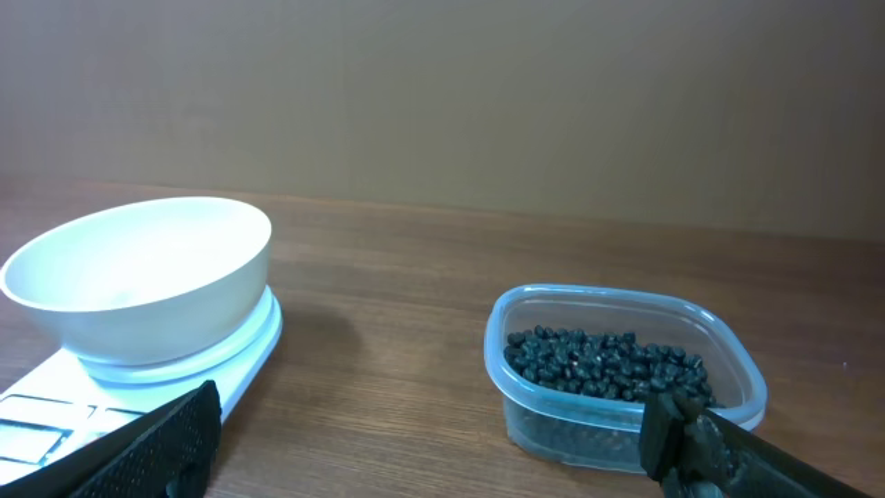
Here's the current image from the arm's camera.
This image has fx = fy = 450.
How much farther forward along the tool axis is the scale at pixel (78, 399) than the fingertips, in cm? Just the number.
=> 15.2
Approach-axis distance from fingertips to the bowl at pixel (136, 282), please. Answer in cm. Just the number.
=> 25.6
Identify whether the bowl at pixel (136, 282) is left or right of the gripper in the image.
=> left
Say whether the arm needs to shift left or right to align with the scale.
=> left
